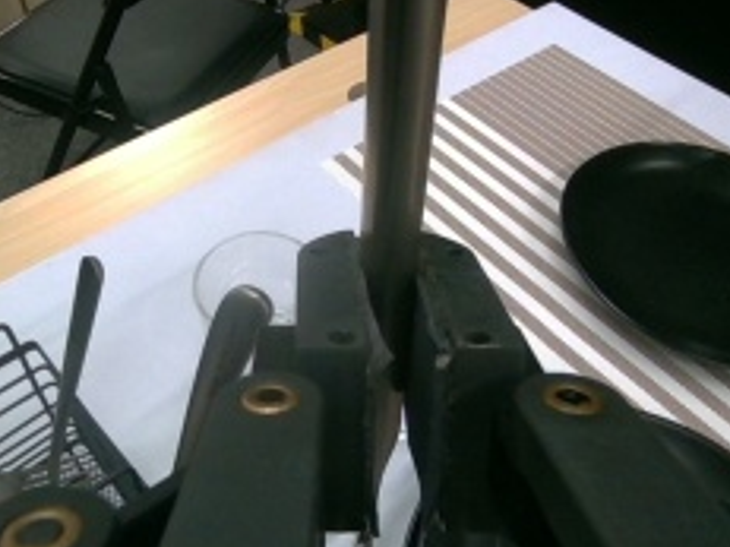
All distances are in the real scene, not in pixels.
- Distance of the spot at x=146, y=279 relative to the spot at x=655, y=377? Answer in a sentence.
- The direct distance between the spot at x=655, y=377 and the spot at x=146, y=279 works out to 0.346 metres.
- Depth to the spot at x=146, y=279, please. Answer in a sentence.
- Looking through the camera, the spot at x=146, y=279 is about 0.471 metres away.
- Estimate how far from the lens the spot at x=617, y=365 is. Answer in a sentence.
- In this image, the depth of the spot at x=617, y=365 is roughly 0.462 metres.
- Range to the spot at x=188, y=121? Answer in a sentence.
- The estimated depth of the spot at x=188, y=121 from the camera is 0.606 metres.
